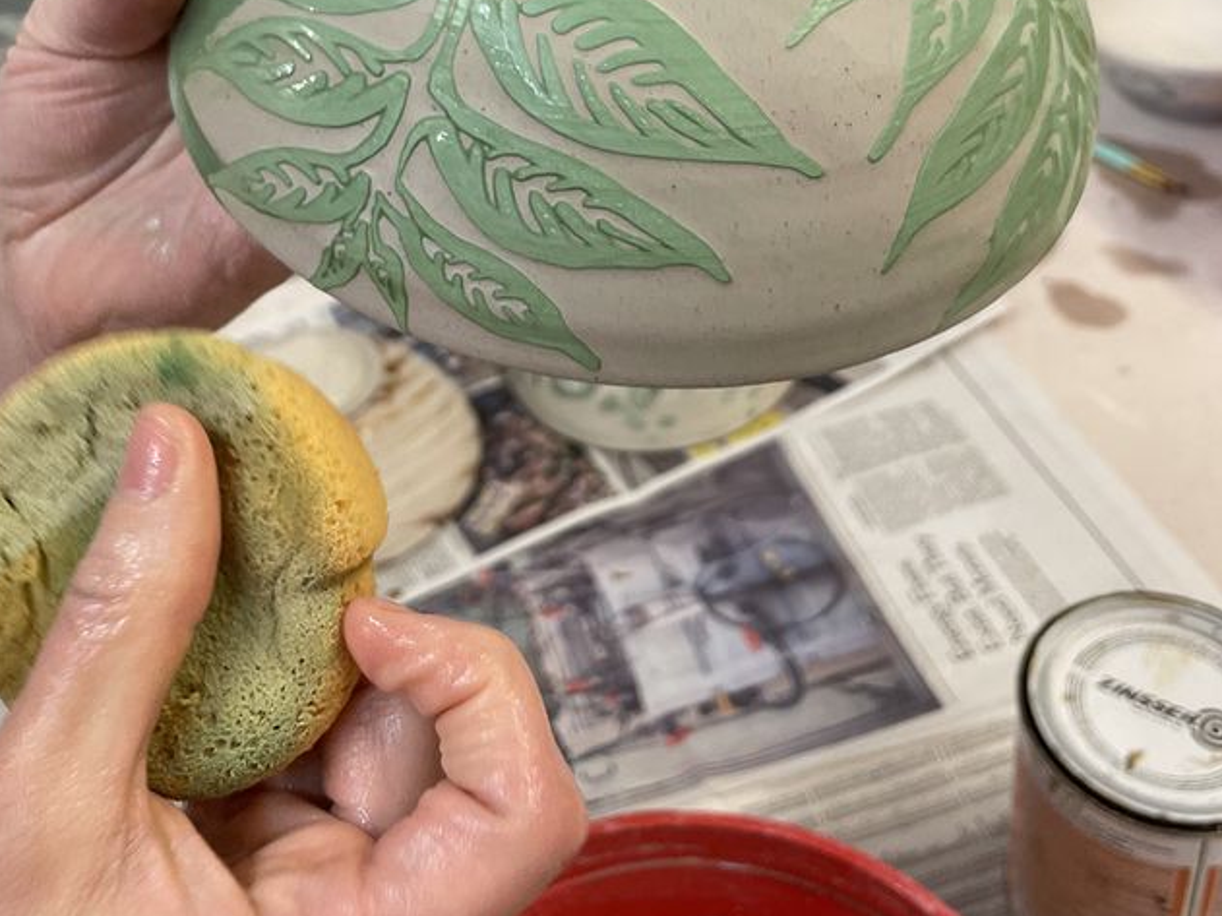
the paint brush located at (1135, 167) how wide
Use m. No need to be exact.
Answer:
0.01 m
Let me check the distance from the paint brush located at (1135, 167) to the ceramic bowl located at (638, 18).
a) 0.41 m
b) 0.88 m
c) 0.60 m
d) 1.30 m
Answer:
a
Do you think the ceramic bowl located at (638, 18) or the paint brush located at (1135, 167) is closer to the camera?
a) the paint brush
b) the ceramic bowl
Answer:
b
